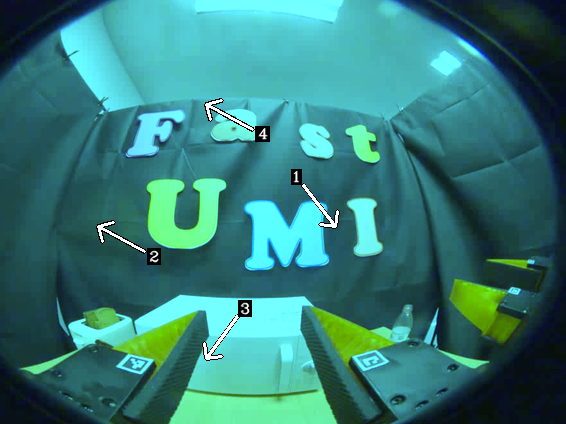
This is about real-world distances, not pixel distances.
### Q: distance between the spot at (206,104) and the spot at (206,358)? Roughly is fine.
132 cm

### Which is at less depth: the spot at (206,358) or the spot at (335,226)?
the spot at (206,358)

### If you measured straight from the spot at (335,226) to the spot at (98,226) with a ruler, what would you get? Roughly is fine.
112 cm

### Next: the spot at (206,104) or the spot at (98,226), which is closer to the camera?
the spot at (98,226)

